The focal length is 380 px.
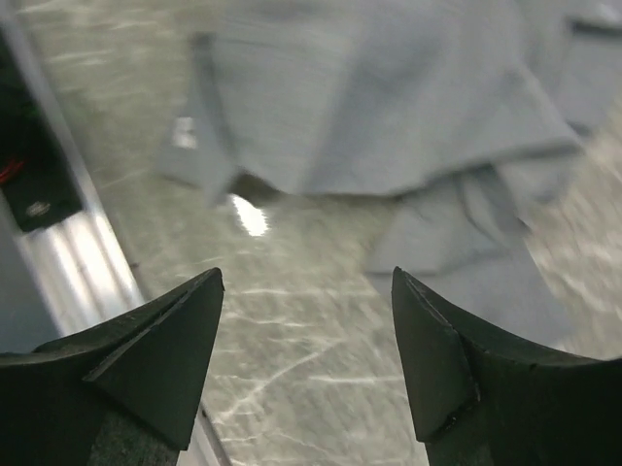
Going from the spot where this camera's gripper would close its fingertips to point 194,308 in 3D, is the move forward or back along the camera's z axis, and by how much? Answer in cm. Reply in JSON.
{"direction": "back", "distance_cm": 3.3}

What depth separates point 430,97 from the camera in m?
0.263

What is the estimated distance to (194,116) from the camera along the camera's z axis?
27.1 cm

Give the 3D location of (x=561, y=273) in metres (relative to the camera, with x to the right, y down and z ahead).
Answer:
(0.203, 0.035, 0.317)

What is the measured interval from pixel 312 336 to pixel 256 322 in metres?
0.053

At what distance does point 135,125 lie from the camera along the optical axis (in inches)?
13.87

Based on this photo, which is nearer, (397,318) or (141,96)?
(397,318)

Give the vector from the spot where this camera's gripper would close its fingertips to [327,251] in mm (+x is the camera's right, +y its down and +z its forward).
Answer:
(13, 0, 189)

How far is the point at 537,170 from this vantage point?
243 mm

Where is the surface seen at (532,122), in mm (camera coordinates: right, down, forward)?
(134, -68, 237)

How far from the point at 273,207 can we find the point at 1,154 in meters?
0.251

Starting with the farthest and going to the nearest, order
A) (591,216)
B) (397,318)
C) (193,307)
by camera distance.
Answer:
(591,216)
(397,318)
(193,307)

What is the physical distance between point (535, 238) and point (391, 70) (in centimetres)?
18.9

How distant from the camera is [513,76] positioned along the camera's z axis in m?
0.240

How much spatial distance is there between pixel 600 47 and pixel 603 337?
0.238 meters

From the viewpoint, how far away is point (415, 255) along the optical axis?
12.98 inches

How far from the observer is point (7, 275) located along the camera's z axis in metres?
0.373

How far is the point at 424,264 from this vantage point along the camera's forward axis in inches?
12.96

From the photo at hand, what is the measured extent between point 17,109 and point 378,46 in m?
0.324

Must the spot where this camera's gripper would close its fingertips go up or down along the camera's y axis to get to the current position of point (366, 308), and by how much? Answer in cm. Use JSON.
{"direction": "down", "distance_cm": 4.9}

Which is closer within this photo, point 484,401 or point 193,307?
point 484,401

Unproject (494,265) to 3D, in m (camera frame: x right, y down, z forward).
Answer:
(0.149, 0.029, 0.322)

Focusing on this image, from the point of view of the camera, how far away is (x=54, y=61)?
0.358 metres

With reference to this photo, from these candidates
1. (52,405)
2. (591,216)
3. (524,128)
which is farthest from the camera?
(591,216)

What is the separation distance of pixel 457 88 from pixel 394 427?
285 mm

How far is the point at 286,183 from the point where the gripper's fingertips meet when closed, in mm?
106
